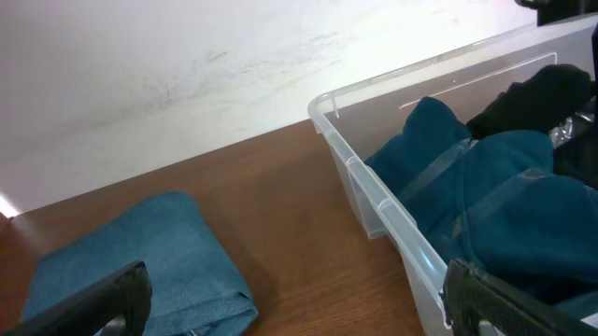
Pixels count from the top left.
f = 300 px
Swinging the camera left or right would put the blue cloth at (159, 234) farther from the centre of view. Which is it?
right
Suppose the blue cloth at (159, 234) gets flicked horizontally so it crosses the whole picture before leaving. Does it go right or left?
right
